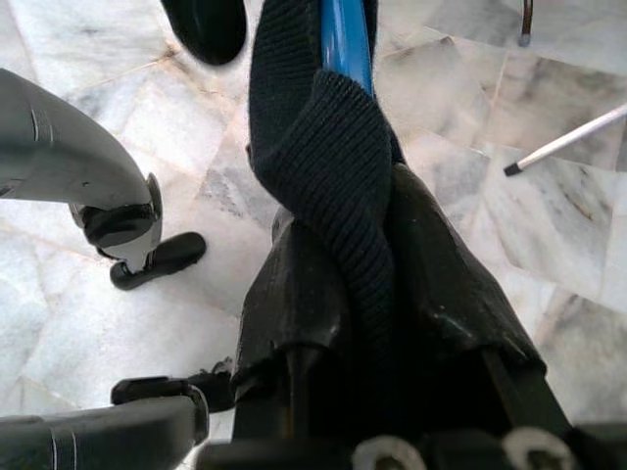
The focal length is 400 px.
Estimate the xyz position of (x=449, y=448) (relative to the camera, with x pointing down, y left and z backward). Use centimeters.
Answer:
(3.2, -2.0, -5.7)

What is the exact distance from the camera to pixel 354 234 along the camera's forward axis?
5.9cm

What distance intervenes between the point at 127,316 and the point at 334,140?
2.721ft

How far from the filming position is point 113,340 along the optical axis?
766mm

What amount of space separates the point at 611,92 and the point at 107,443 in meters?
1.35

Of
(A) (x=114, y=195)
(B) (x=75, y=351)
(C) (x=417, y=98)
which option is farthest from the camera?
(C) (x=417, y=98)

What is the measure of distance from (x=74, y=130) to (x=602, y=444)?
0.39 metres

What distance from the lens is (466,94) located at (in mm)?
1023

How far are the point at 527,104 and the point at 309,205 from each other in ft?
3.83

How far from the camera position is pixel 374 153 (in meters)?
0.06

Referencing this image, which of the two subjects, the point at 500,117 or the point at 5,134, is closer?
the point at 5,134

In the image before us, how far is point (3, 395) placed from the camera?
0.73 m

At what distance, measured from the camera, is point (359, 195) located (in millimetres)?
61

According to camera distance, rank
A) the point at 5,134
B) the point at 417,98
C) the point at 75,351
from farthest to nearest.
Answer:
the point at 417,98, the point at 75,351, the point at 5,134

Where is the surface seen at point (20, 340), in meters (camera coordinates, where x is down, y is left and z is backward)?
(0.212, 0.566, -0.757)

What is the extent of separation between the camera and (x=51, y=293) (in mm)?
785

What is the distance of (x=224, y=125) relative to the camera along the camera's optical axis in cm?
92.7

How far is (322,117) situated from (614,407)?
3.438ft

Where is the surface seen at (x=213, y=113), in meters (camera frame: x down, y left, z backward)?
(-0.280, 0.238, -0.935)

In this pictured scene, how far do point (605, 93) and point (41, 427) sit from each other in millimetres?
1359

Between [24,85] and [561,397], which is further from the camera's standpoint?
[561,397]

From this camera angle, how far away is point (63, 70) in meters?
0.94

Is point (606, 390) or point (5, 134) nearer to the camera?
point (5, 134)
